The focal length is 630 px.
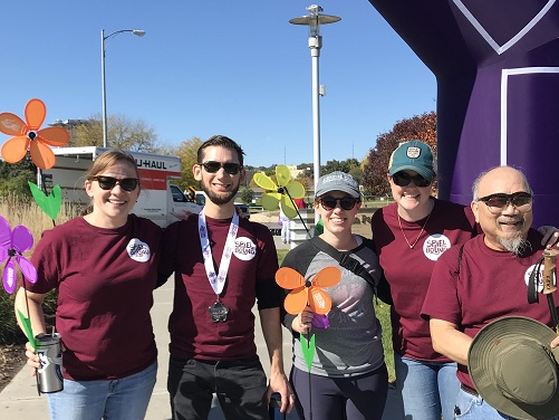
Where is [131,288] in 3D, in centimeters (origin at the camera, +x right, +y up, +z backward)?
(-58, -31, -248)

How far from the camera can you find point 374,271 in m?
2.71

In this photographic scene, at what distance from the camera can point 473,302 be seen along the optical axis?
208 cm

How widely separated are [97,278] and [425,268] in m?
1.33

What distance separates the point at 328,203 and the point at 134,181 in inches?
31.3

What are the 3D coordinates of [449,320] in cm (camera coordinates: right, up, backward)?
(58, -38, -213)

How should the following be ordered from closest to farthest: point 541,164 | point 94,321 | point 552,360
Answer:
point 552,360, point 94,321, point 541,164

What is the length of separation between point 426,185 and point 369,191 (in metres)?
34.7

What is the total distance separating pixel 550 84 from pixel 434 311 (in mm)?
2109

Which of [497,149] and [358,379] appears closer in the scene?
[358,379]

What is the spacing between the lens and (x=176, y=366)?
8.61 feet

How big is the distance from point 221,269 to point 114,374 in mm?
590

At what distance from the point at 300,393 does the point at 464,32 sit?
2270mm

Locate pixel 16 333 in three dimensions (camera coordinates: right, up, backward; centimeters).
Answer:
(-303, -143, -731)

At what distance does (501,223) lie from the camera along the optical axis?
2.07m

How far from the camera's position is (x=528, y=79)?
3.64 metres

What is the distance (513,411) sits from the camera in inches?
76.9

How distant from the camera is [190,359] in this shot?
8.53ft

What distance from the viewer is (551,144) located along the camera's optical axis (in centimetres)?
365

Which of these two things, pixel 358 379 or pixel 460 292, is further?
pixel 358 379

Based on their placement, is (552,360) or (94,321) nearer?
(552,360)

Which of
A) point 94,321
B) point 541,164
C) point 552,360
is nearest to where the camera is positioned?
point 552,360

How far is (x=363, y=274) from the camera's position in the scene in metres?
2.67
